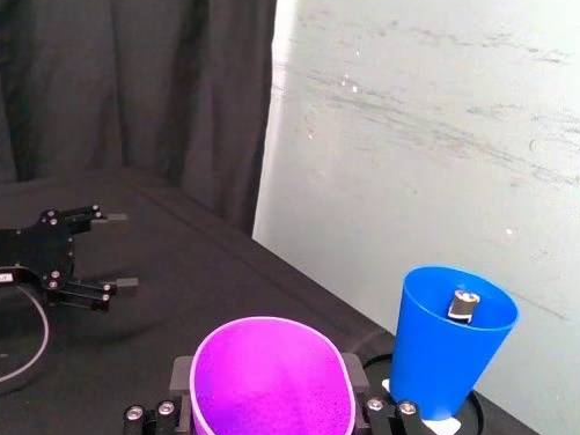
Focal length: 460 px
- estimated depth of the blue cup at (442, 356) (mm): 253
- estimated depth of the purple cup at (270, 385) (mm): 167
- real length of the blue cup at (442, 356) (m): 0.094
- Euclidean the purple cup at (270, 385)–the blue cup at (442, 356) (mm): 135
